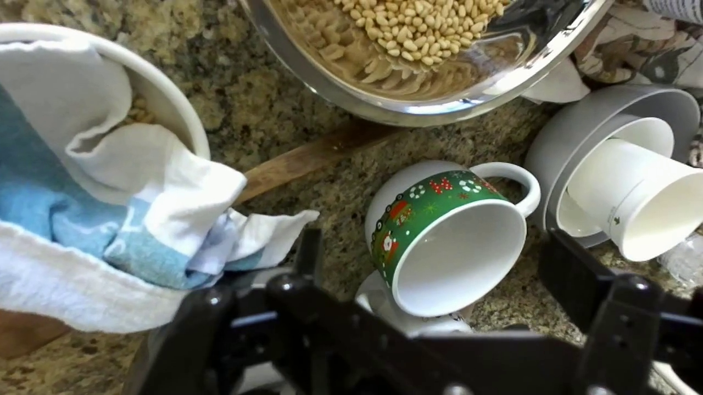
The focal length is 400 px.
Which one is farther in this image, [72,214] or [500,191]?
[500,191]

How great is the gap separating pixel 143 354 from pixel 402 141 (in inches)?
10.34

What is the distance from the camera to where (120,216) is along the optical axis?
0.733 feet

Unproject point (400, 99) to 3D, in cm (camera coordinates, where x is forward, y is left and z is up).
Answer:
(24.4, -2.8, 6.0)

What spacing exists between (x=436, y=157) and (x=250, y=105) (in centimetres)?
16.9

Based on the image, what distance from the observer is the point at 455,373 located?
2.88 inches

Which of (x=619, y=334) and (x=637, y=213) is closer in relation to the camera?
(x=619, y=334)

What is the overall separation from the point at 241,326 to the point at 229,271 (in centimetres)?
20.5

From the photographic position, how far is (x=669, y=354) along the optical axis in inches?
4.51

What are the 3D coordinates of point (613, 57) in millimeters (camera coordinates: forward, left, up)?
(332, -213, 116)

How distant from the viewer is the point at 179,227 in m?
0.204

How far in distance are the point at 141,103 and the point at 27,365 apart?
0.257 metres

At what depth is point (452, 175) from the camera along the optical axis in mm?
304

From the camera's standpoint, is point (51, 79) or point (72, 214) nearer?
point (51, 79)

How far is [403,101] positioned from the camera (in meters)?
0.243

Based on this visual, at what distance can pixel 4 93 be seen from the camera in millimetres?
185

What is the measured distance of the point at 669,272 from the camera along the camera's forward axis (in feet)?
1.353
